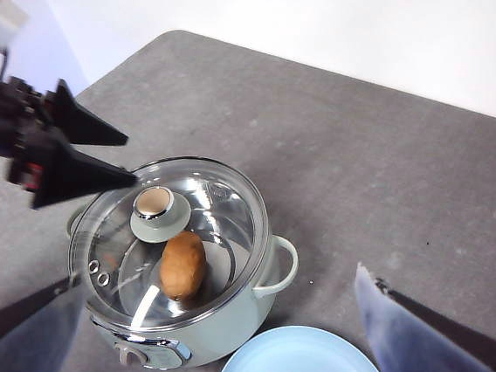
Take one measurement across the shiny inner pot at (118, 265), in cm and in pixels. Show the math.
True span ≈ 22.6 cm
Edge pixels: (89, 285), (259, 196)
Apparent span = √((259 − 89)² + (285 − 196)²) = 192 px
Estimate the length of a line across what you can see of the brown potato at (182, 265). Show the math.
True span ≈ 5.4 cm
Edge pixels: (161, 265), (205, 265)
Apparent span = 205 − 161 = 44 px
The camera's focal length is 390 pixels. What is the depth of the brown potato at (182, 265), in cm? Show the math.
Depth = focal length × true span ÷ apparent span = 390 × 5.4 ÷ 44 = 47.9 cm
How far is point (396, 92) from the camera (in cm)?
74.1
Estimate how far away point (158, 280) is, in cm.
56.8
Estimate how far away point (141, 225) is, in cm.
43.3
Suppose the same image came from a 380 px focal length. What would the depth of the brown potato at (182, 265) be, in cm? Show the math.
Depth = focal length × true span ÷ apparent span = 380 × 5.4 ÷ 44 = 46.6 cm
